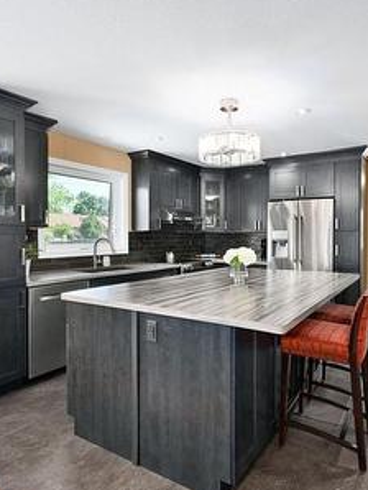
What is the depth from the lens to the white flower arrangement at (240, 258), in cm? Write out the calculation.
Opposite edges: (223, 255), (257, 259)
Physical span across the view ≈ 26.4 cm
Span in the image = √((257 - 223)² + (259 - 255)²) = 34 px
Focal length ≈ 340 px
Depth = focal length · physical span / span in the image = 340 · 26.4 / 34 = 264.0 cm
